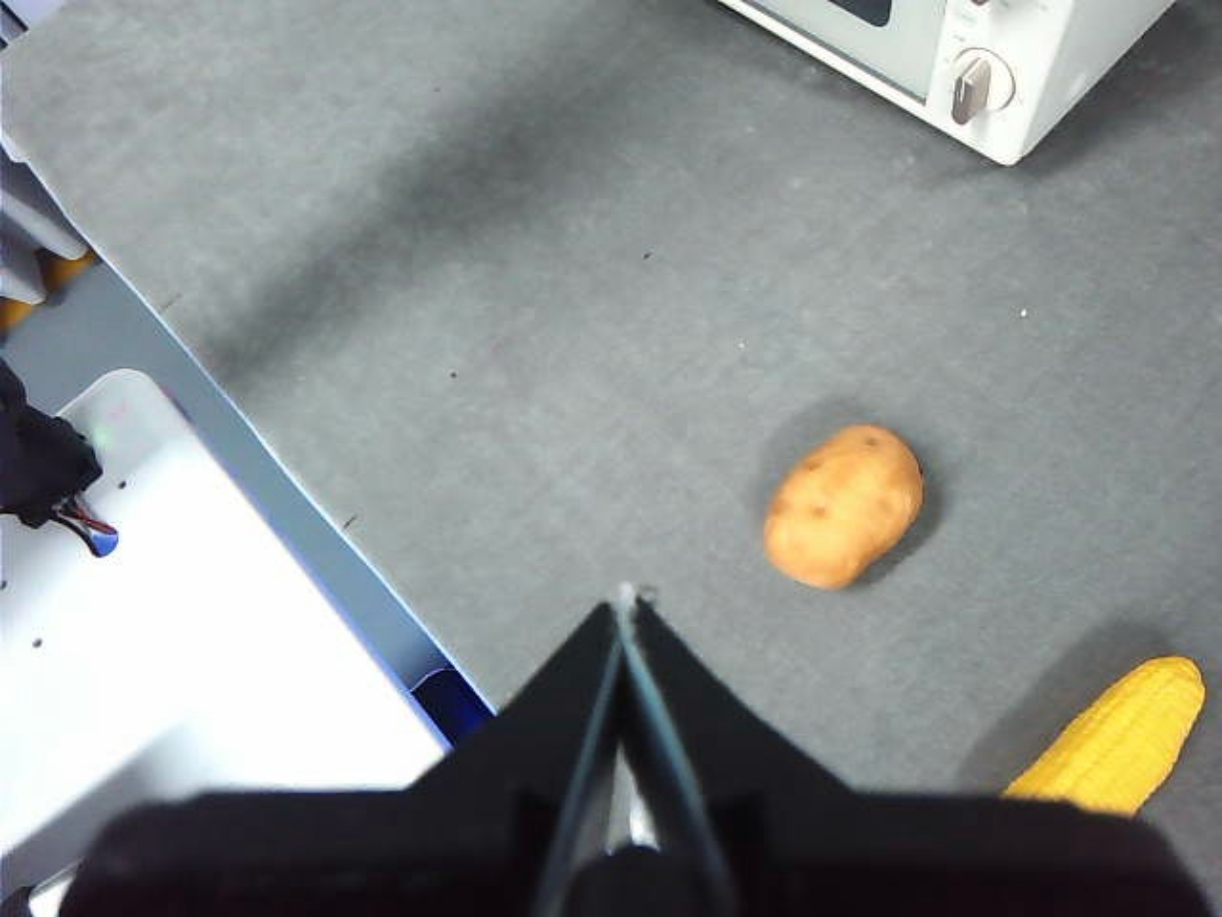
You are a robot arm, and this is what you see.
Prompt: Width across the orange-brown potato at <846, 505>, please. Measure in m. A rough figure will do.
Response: 0.06 m

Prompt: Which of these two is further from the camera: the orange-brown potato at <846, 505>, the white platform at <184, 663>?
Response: The white platform

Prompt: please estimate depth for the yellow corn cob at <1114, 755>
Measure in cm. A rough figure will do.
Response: 37 cm

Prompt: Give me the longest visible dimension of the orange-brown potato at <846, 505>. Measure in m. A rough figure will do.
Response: 0.09 m

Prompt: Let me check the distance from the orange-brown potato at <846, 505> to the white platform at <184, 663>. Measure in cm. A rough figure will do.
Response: 38 cm

